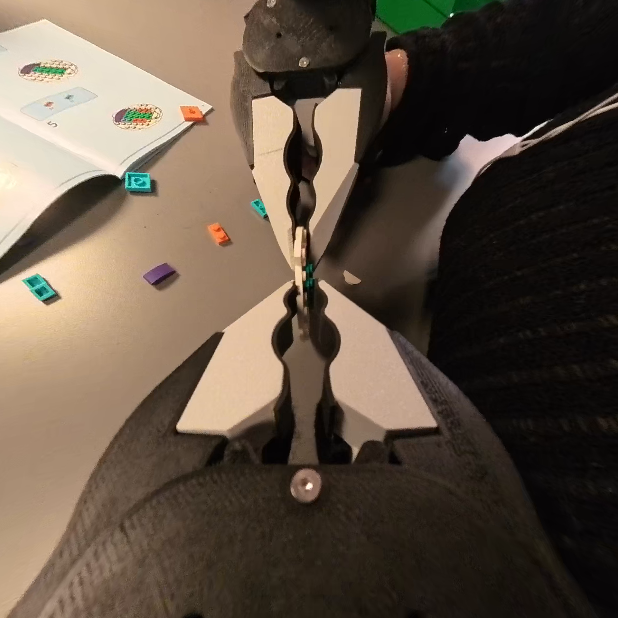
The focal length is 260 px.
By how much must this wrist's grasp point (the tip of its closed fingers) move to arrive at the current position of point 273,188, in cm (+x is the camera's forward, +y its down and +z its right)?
(-0.2, -5.4, -2.1)

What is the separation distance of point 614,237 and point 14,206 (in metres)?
0.290

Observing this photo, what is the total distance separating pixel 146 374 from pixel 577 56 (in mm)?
395

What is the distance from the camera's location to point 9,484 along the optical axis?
11.6cm

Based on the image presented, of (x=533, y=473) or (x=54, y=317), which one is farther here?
(x=54, y=317)

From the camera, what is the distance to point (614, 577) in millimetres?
67

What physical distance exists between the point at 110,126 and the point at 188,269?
0.471ft

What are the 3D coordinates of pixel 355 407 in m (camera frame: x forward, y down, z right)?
(0.069, 0.026, 0.013)

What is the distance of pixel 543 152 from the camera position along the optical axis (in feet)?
0.425

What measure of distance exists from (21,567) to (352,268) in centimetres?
23.6

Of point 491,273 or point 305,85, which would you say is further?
point 305,85

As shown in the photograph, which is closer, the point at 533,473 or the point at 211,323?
the point at 533,473

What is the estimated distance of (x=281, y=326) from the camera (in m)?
0.099

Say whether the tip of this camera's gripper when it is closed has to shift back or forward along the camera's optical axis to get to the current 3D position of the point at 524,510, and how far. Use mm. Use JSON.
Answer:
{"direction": "back", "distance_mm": 102}

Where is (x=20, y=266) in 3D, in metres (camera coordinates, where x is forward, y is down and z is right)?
(0.153, -0.025, -0.171)

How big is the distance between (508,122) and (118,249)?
387mm

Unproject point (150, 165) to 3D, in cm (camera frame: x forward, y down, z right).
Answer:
(20.8, -11.5, -12.7)

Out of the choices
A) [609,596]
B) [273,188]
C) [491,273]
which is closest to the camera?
[609,596]

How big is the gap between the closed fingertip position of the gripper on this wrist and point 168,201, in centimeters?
13.4

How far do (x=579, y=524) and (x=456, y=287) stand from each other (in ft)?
0.343

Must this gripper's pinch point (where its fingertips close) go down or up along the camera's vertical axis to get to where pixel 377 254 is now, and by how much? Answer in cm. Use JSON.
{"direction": "up", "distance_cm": 3.3}

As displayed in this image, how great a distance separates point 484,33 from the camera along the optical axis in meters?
0.219

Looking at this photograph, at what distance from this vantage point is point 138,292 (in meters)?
0.165

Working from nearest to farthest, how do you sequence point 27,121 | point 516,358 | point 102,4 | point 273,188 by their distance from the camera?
point 516,358 < point 273,188 < point 27,121 < point 102,4

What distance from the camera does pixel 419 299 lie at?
0.221 meters

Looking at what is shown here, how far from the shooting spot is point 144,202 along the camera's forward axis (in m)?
0.192

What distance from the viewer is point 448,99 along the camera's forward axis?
0.250 metres
